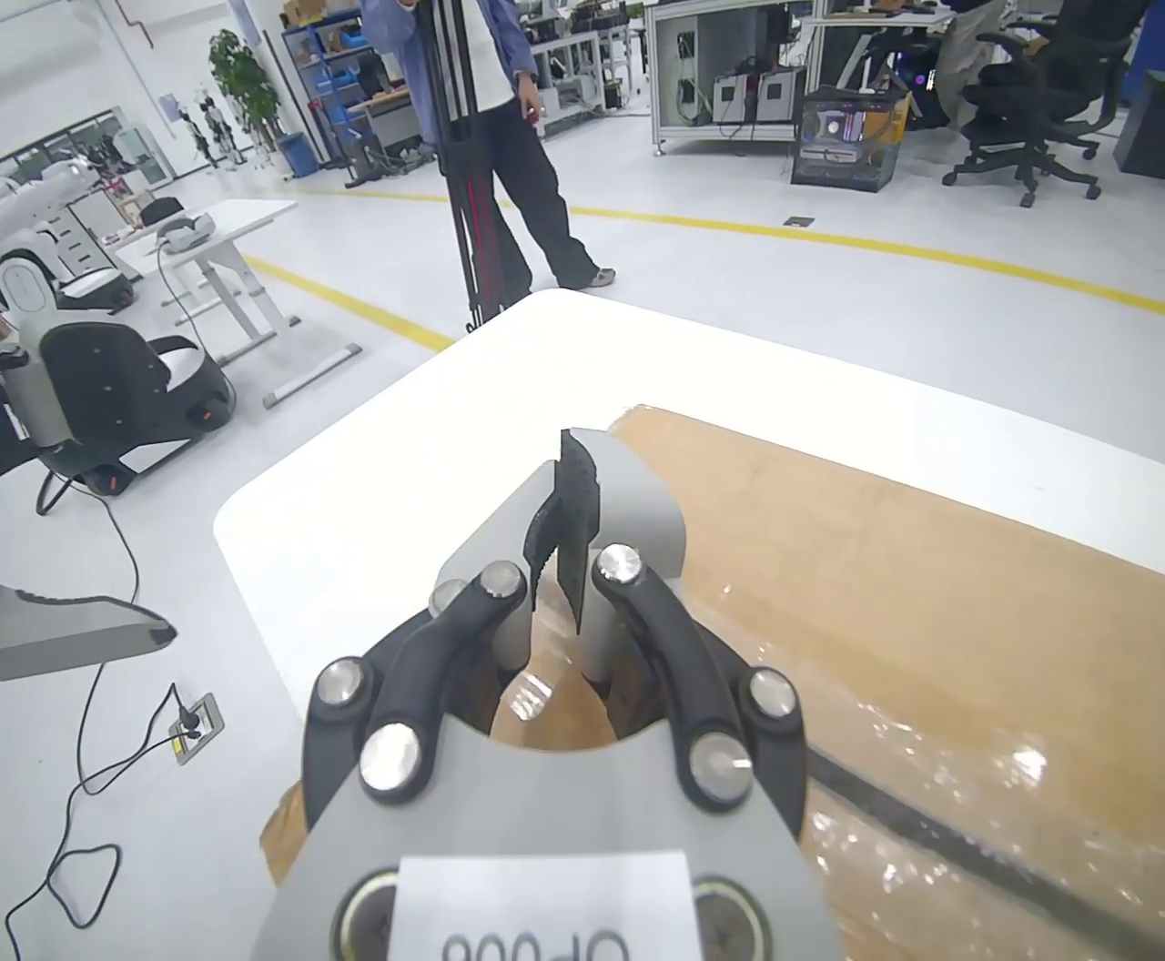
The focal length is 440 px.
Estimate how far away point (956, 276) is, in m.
1.461
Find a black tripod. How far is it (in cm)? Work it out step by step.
Location: (467, 171)
Edge pixels: (440, 167), (486, 159)
Apparent size = sqrt((486 - 440)^2 + (167 - 159)^2) = 47 px
Real size: about 14.0 cm
Depth = focal length * real size / apparent size = 440 * 14.0 / 47 = 131.1 cm
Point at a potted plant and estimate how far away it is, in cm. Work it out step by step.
Location: (244, 81)
Edge pixels: (215, 35), (277, 137)
Apparent size = sqrt((277 - 215)^2 + (137 - 35)^2) = 119 px
Real size: about 119.5 cm
Depth = focal length * real size / apparent size = 440 * 119.5 / 119 = 441.8 cm
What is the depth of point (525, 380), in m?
0.551
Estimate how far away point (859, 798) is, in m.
0.109
